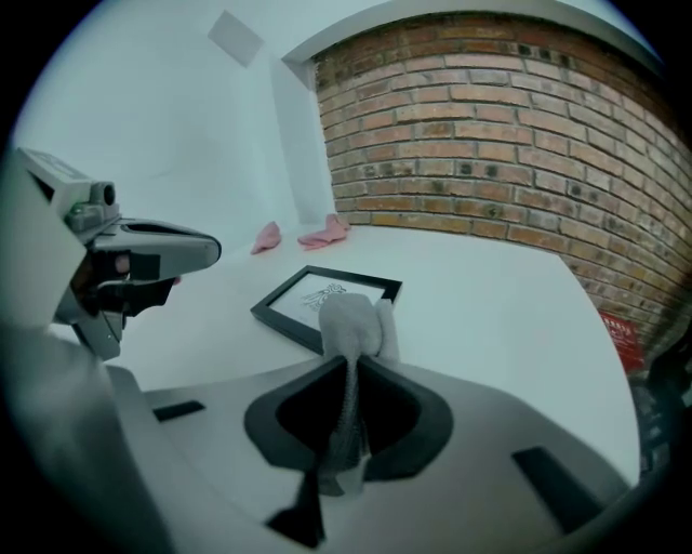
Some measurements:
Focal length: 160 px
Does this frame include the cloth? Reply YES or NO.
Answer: YES
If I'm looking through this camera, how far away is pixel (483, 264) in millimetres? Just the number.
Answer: 214
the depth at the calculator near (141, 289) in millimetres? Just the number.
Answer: Not in the image
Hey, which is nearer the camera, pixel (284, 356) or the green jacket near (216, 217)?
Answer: Not in this picture
